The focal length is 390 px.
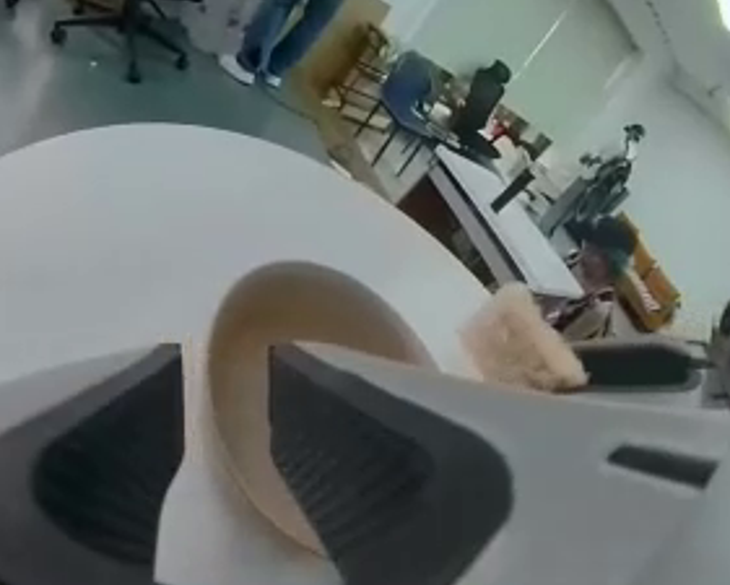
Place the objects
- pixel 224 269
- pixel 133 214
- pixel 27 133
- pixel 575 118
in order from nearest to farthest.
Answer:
pixel 133 214, pixel 224 269, pixel 27 133, pixel 575 118

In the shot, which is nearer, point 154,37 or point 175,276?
point 175,276

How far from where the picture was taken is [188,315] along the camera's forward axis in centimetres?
18.2

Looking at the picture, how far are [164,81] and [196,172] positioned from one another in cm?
154.3

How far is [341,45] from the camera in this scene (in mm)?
2777

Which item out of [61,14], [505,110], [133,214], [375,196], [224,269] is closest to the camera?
[133,214]

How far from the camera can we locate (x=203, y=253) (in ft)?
0.679

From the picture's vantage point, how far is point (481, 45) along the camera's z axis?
3.516 metres

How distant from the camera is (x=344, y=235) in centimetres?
31.7

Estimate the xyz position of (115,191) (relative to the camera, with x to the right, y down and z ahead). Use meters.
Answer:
(-0.133, -0.049, 0.177)

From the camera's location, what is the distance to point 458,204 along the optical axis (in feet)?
4.448

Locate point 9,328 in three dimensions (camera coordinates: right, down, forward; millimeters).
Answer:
(-132, 25, 116)

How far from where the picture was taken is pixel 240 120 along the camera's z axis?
5.103 feet

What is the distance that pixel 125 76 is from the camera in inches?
46.43

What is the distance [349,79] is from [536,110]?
9.369 ft

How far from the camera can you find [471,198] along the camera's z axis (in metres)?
1.318

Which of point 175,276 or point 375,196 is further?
point 375,196

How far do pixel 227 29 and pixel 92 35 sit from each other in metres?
0.787

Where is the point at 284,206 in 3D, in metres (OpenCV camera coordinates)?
(-0.058, -0.062, 0.282)

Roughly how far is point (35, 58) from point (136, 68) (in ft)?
1.349

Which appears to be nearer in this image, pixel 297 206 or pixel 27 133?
pixel 297 206

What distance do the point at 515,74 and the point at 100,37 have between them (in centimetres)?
426.4
